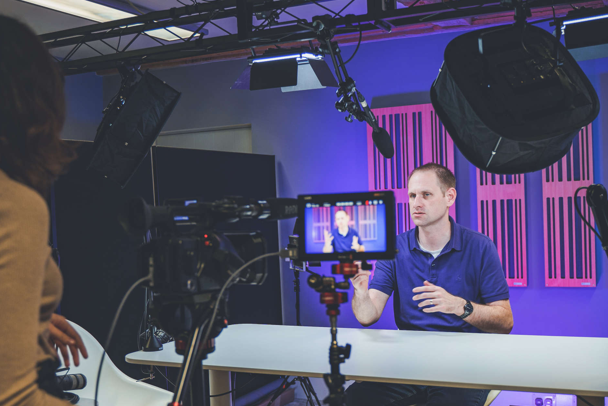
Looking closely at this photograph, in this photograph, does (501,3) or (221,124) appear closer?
(501,3)

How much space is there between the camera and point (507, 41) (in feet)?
7.06

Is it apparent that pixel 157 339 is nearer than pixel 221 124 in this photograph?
Yes

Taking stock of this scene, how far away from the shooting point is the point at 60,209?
302 centimetres

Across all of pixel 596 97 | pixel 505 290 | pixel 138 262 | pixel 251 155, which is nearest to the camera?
pixel 138 262

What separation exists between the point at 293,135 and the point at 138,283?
384cm

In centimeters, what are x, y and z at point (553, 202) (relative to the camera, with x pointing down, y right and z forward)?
(0, 159, 424)

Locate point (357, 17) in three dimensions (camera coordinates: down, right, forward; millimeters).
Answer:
(-724, 205, 2573)

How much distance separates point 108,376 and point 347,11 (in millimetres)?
2986

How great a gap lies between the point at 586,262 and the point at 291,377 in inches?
84.7

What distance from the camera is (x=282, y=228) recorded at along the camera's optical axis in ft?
16.6

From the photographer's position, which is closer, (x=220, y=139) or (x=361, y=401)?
(x=361, y=401)

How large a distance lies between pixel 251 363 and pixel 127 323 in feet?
4.80

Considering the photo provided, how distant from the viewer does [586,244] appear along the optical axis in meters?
4.17

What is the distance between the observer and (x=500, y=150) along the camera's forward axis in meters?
2.21

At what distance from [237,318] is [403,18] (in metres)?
2.30

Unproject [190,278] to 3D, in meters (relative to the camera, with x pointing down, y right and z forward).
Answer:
(0.15, -0.23, 1.26)

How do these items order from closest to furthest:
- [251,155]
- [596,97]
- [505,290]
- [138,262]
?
[138,262]
[596,97]
[505,290]
[251,155]

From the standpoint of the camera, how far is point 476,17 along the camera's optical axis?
14.0 ft

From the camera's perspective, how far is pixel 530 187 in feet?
14.2

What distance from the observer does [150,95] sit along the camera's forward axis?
3.10 meters

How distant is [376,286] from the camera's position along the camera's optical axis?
3.02 m

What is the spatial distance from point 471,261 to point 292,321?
2.30m
